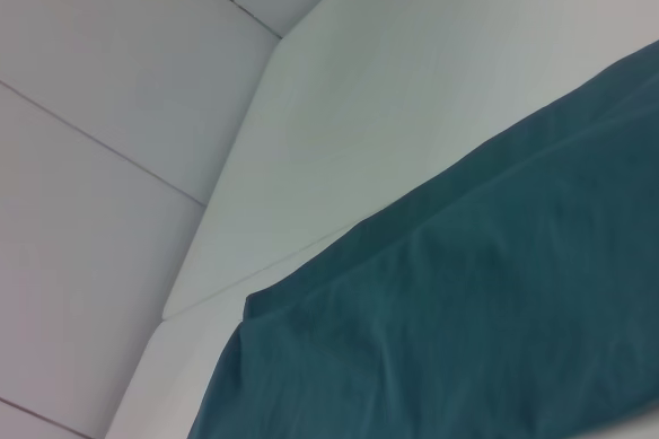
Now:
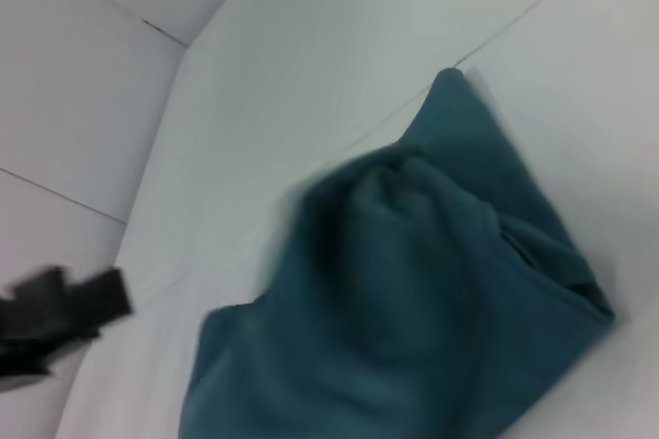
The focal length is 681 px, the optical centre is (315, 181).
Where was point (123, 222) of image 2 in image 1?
[203, 205]
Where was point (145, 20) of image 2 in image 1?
[242, 9]
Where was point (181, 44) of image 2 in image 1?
[274, 35]
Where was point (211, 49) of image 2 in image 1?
[305, 44]
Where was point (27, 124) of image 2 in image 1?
[124, 101]
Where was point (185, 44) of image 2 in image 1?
[279, 35]
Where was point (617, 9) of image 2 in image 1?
out of view
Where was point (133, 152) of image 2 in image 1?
[219, 137]
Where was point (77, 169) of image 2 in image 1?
[165, 149]
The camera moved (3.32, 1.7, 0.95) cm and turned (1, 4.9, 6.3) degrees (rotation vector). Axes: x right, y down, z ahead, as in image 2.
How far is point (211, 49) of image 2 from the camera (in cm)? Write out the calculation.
Match in image 1: (305, 44)
Lens distortion: small
Without the rotation = (305, 44) rotated by (-1, -4.9, -6.3) degrees = (232, 61)
Parallax in x = 232 - 211 = 21 px
Pixels from centre = 232 - 315 = -83 px
Depth = (focal length × move right - pixels from centre × move ahead) / parallax = (681 × 3.32 - (-83) × 0.95) / 21 = (2260.92 - (-78.85)) / 21 = 2339.77 / 21 = 111.4 cm
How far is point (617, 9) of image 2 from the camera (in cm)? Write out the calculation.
Match in image 1: out of view, so can't triangulate
Estimated depth ≈ 34.1 cm
